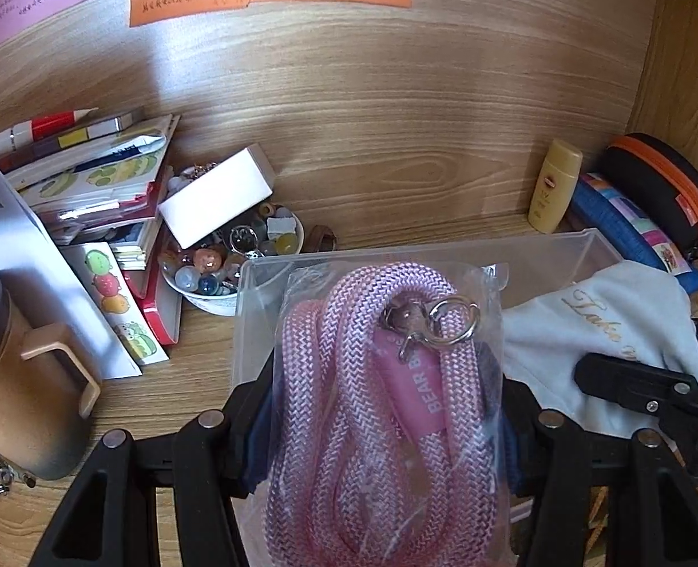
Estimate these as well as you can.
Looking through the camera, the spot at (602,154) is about 33.8 cm away.
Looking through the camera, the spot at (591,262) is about 22.9 cm away.
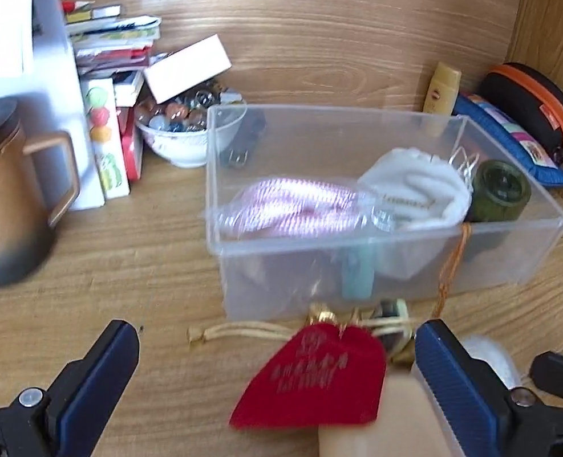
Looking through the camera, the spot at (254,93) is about 37.8 cm away.
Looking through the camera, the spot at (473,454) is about 6.3 cm away.
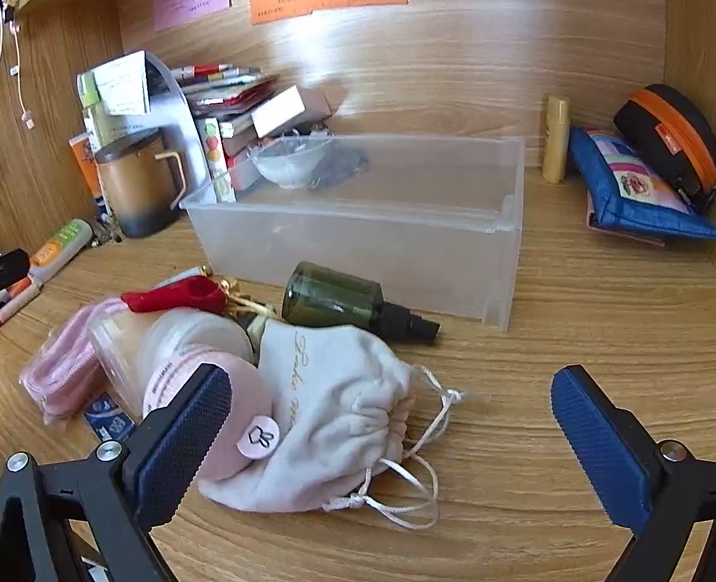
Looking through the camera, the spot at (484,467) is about 16.6 cm away.
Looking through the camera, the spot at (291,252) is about 27.0 cm away.
